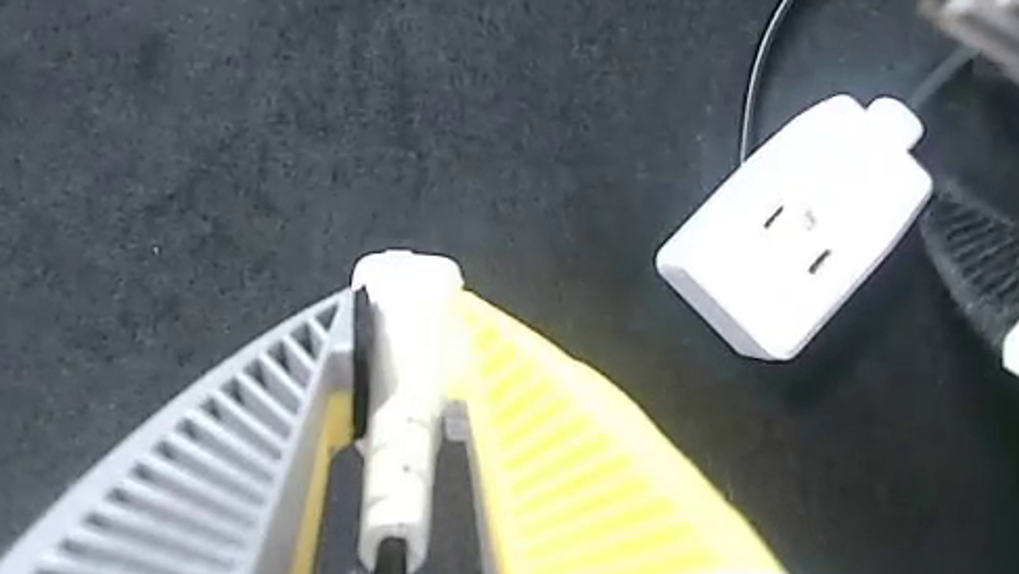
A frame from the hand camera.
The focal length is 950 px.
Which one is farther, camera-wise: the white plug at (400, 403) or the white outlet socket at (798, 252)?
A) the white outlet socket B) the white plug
A

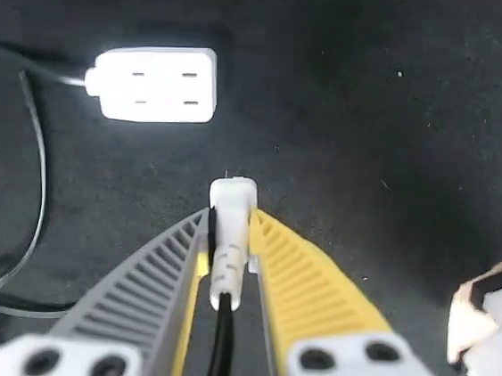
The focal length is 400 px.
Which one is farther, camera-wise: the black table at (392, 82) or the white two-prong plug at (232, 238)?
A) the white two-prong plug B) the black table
B

